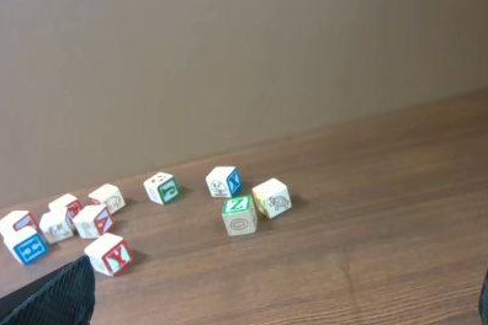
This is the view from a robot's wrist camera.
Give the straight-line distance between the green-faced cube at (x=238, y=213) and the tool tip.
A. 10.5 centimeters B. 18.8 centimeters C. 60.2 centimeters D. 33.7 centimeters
D.
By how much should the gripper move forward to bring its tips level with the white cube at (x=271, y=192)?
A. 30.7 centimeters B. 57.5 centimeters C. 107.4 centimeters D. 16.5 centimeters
A.
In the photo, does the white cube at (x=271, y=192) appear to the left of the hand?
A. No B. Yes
B.
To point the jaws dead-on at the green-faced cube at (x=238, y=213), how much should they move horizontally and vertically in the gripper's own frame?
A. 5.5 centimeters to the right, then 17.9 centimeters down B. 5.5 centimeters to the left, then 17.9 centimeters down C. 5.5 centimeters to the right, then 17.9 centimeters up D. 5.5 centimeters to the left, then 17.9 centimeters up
B.
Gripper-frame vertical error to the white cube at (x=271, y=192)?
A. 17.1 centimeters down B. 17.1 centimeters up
A.
